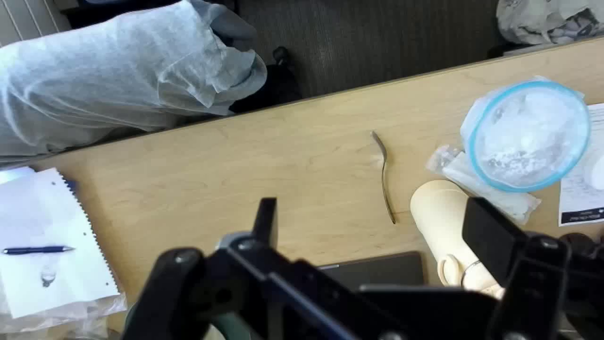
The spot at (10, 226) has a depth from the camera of 626 millimetres.
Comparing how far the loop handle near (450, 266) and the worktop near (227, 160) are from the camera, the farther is the worktop.
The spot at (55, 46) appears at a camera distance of 432 millimetres.
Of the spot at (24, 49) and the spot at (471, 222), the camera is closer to the spot at (471, 222).
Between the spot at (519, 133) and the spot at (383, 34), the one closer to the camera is the spot at (519, 133).
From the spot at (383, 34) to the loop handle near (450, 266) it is 1100 millimetres.
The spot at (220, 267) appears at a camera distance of 112 millimetres.
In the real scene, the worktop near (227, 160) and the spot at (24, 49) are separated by 304 millimetres, point to point.
